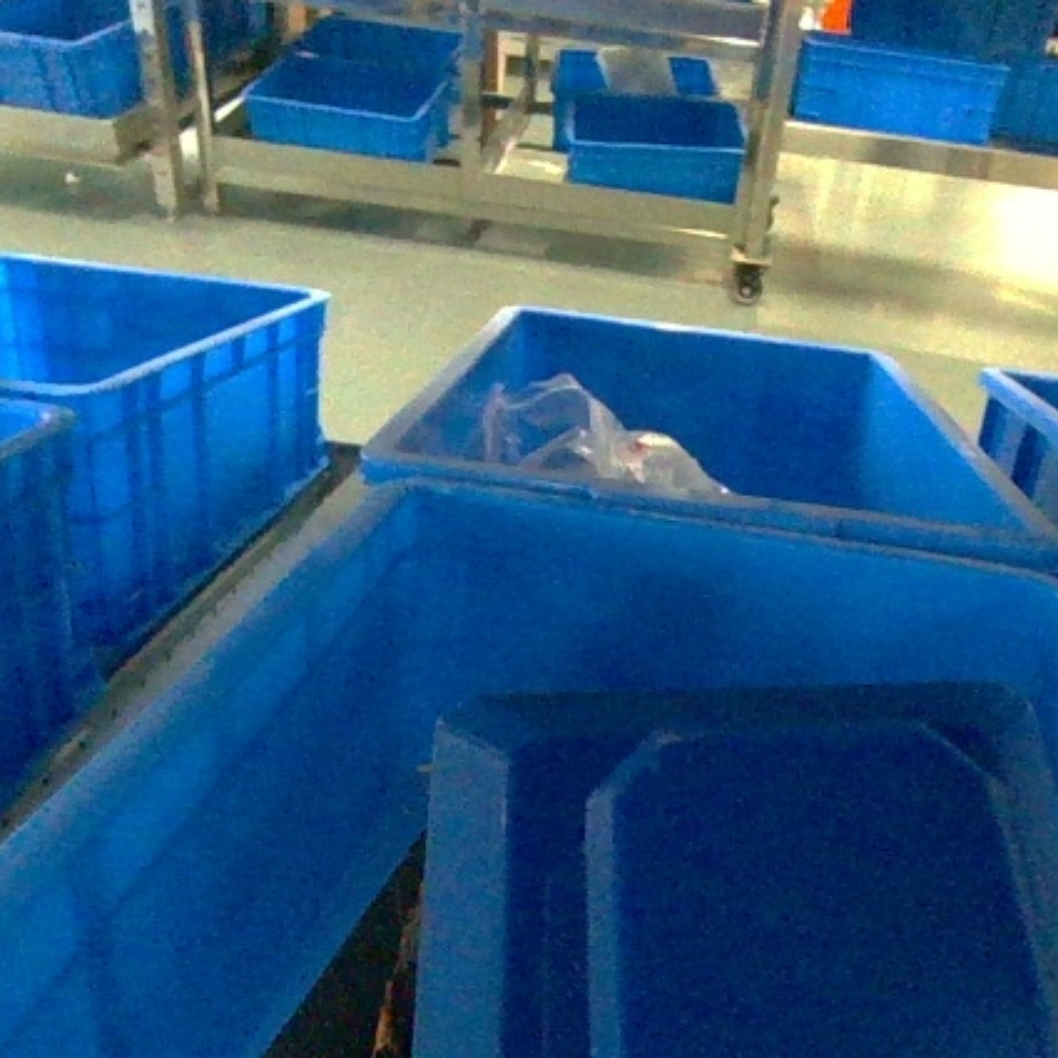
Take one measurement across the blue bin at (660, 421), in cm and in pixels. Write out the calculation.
Physical size ≈ 33.9 cm
Edges: (427, 391), (990, 465)
Size in the image = sqrt((990 - 427)^2 + (465 - 391)^2) = 568 px
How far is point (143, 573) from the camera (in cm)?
63.0
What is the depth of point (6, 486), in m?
0.450
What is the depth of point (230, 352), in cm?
70.2
